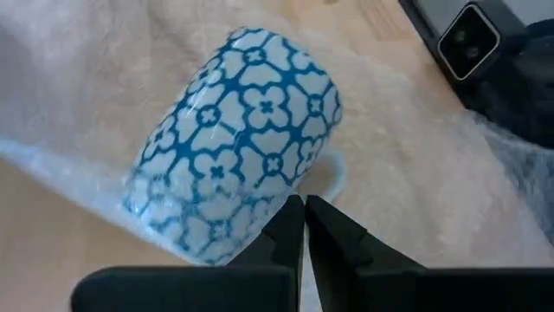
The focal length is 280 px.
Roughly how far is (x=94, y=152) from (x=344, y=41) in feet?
0.736

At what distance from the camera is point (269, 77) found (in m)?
0.123

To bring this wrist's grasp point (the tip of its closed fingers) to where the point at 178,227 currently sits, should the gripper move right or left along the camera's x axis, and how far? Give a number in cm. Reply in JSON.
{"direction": "left", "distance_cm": 5.3}

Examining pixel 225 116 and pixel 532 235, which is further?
pixel 532 235

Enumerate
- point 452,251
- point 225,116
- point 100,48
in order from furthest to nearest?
point 100,48
point 452,251
point 225,116

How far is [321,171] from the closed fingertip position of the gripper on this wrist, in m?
0.093

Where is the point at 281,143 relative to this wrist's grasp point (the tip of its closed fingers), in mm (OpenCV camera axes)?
(-9, -26, 15)

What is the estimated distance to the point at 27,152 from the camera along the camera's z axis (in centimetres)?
19.5

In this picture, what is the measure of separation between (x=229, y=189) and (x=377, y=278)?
82mm

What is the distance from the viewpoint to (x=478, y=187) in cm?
20.0

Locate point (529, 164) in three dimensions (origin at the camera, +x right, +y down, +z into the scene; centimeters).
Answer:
(18.9, 0.4, 20.9)

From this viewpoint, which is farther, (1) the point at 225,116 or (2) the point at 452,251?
(2) the point at 452,251

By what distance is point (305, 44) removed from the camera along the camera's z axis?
252 mm

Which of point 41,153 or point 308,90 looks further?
point 41,153

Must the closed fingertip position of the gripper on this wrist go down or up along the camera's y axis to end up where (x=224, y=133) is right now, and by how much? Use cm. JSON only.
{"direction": "up", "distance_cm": 2.9}

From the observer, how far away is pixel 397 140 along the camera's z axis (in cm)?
21.3

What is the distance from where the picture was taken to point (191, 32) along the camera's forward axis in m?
0.251

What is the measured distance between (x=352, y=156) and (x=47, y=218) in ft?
0.681

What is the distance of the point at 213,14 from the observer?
0.263 m

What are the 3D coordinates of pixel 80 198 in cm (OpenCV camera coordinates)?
(-13.1, 2.6, 18.3)

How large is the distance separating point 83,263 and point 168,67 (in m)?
0.157

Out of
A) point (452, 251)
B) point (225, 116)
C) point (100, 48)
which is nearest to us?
point (225, 116)

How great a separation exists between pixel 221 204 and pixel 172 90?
0.140m

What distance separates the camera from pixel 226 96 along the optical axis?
0.120 metres

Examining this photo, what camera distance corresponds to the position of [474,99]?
224 mm

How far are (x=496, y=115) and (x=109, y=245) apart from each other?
0.962 ft

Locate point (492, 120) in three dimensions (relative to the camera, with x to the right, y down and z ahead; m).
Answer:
(0.171, -0.030, 0.222)
